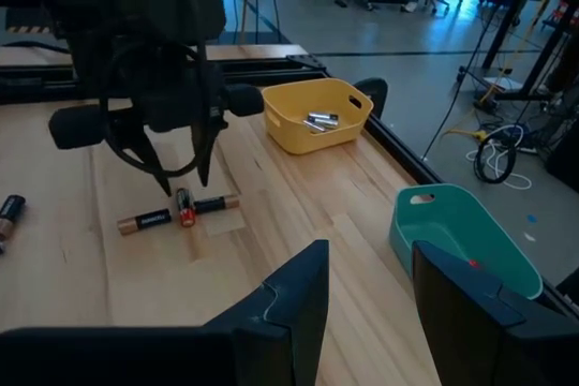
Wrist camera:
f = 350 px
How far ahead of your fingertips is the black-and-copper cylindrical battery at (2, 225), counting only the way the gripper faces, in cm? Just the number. 18.9
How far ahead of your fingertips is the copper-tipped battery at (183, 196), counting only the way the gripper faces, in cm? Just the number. 25.8
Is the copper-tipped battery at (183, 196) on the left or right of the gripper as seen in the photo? left
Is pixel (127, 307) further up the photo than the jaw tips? no
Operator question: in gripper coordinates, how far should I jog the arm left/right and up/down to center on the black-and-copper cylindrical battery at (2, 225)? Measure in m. left 0.316, down 0.081
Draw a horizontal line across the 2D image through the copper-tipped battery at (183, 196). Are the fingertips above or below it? below
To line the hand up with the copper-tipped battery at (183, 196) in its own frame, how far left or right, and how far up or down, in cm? left 17.7, down 7.9
